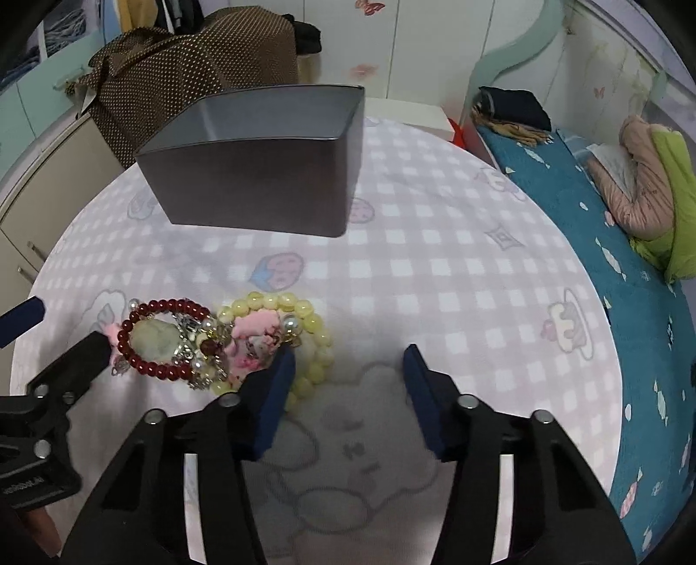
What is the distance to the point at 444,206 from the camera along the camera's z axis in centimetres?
18.3

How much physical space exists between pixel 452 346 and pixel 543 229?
14.2 cm

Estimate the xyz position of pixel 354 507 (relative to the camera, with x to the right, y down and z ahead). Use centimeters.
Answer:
(0.3, 9.9, 8.8)

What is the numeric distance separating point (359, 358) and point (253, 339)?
0.05 m

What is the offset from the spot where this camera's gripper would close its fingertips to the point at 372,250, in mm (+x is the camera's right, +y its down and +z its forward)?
(14, -56, 32)

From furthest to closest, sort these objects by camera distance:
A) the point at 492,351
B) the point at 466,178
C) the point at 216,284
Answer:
the point at 466,178 → the point at 216,284 → the point at 492,351

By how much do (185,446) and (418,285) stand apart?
0.444 feet

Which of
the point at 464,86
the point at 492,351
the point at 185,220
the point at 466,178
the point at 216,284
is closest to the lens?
the point at 492,351

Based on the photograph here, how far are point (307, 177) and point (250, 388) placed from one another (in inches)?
4.00

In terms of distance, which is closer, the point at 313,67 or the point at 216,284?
the point at 216,284

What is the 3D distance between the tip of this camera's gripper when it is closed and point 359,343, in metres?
0.008

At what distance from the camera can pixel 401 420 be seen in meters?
0.11

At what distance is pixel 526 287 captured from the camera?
148 mm

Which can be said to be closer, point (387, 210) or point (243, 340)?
point (243, 340)

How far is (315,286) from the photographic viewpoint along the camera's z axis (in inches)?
5.80

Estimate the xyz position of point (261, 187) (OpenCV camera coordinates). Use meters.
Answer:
(-0.048, -0.053, 0.137)

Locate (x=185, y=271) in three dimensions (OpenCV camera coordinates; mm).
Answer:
(-105, -8, 152)

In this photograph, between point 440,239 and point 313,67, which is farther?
point 313,67

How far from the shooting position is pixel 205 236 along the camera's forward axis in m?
0.17

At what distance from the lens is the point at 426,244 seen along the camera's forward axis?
0.537 ft

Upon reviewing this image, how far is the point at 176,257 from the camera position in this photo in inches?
6.20

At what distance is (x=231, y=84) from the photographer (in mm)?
454

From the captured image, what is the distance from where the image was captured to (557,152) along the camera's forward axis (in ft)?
2.72

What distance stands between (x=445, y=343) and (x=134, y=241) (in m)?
0.24

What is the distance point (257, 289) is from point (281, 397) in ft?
0.23

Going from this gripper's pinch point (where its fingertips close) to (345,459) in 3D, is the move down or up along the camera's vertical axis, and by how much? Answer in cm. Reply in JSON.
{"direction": "down", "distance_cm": 4.2}

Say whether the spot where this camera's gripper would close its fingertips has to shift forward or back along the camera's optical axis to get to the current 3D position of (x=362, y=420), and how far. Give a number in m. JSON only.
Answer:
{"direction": "back", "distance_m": 0.019}
